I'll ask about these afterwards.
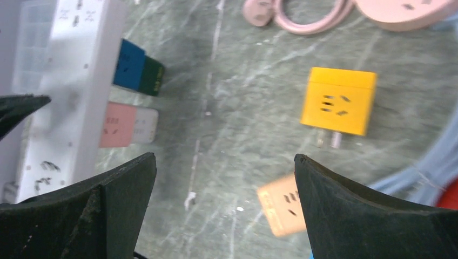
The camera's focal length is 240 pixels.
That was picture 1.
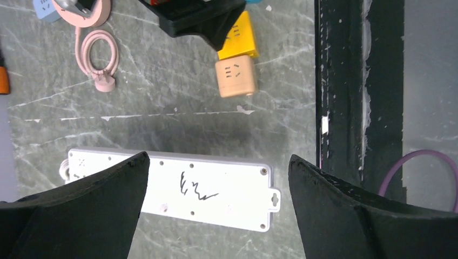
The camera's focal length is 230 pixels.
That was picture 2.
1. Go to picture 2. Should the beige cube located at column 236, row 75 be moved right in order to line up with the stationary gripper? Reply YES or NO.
NO
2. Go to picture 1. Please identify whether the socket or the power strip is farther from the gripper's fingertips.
the power strip
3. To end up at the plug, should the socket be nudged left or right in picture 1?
left
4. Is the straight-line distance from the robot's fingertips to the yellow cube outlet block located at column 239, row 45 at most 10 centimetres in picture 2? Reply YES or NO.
NO
